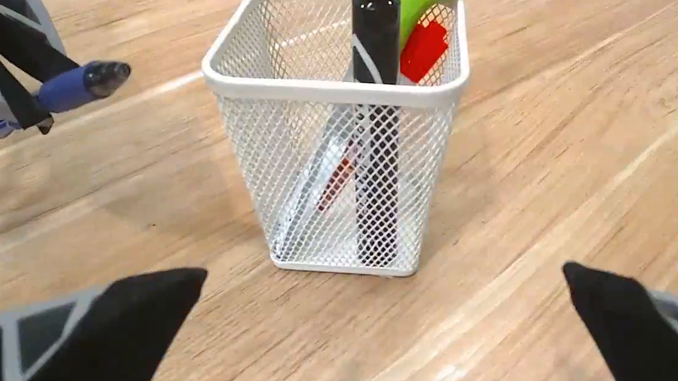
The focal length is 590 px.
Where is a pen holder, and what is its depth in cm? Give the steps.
Location: (338, 157)
Endpoints: (223, 118), (449, 134)
Size in pixels = √((449 - 223)² + (134 - 118)²) = 227 px
Actual size ≈ 8.3 cm
Distance from the camera = focal length · actual size / size in pixels = 590 · 8.3 / 227 = 21.6 cm
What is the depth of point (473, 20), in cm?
50.3
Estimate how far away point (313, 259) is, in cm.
26.7
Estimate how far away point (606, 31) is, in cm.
48.8
